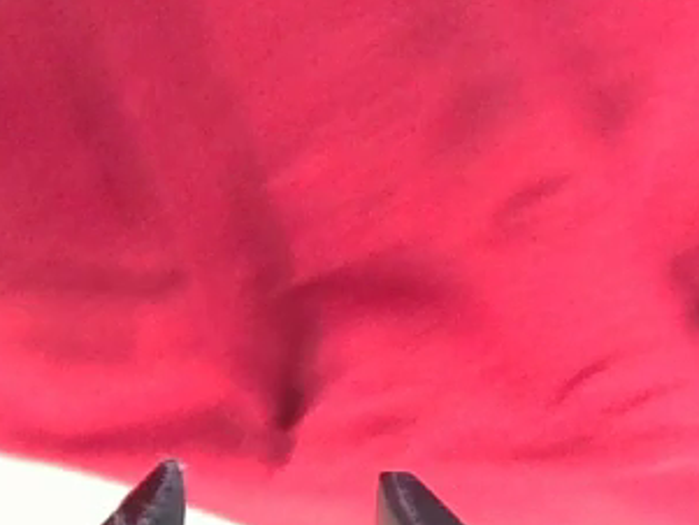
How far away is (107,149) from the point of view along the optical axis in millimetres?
160

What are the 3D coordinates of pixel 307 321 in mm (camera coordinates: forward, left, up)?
(182, 9, -12)

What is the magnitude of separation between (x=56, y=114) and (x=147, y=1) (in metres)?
0.024

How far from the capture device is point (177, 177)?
0.165 m

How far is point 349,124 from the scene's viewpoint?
6.62 inches

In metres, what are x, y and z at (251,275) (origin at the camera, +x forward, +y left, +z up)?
(0.175, 0.019, -0.003)

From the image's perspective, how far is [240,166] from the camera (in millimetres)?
166

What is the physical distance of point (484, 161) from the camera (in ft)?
0.584

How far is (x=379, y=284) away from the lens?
18.2 cm

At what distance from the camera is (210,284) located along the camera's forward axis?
0.174 metres

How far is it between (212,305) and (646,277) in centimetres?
9.2

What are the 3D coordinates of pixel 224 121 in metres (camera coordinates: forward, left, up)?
(0.163, 0.022, 0.024)

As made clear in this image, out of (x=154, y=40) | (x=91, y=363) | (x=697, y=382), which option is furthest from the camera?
(x=697, y=382)

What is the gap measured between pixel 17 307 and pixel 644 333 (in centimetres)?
13.3

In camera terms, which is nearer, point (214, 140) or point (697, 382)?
point (214, 140)

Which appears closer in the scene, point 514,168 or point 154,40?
point 154,40

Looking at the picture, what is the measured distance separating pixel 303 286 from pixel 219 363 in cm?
2.3

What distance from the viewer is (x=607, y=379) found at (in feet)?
0.680

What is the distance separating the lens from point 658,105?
18.2 centimetres

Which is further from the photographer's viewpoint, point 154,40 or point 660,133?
point 660,133

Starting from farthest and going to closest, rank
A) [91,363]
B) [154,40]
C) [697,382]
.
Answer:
[697,382] → [91,363] → [154,40]

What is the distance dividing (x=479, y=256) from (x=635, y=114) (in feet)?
0.129
